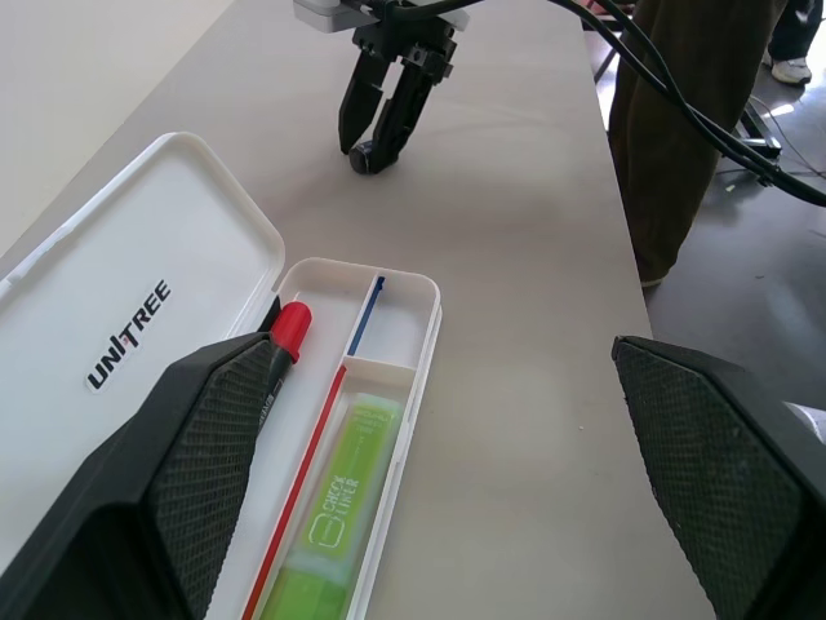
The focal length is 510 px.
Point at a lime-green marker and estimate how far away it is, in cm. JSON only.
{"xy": [314, 580], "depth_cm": 19.9}
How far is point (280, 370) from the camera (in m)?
0.264
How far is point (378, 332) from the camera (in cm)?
29.3
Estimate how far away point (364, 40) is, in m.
0.334
